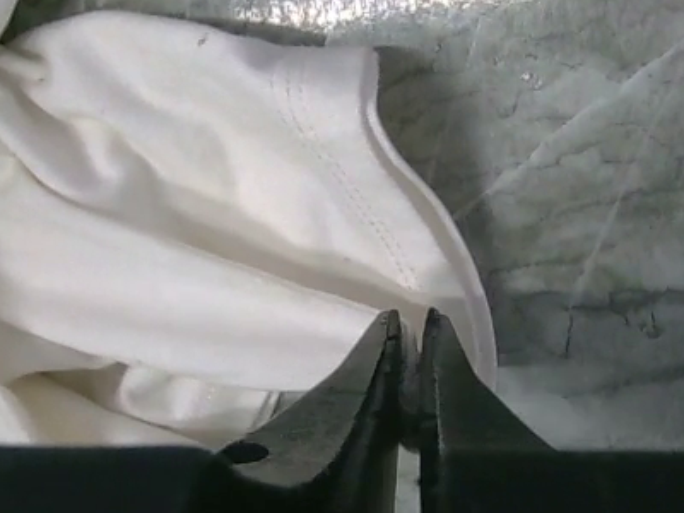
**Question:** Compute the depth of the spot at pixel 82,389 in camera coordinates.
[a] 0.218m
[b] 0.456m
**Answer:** a

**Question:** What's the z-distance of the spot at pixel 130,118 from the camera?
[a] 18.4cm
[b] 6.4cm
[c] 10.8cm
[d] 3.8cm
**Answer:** a

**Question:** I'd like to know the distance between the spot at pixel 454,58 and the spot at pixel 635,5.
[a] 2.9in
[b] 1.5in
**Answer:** b

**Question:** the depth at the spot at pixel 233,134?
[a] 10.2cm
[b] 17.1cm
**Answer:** b

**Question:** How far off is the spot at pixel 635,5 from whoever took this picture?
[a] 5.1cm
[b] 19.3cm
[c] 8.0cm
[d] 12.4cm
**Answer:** d

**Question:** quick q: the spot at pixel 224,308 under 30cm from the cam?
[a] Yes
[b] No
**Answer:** a

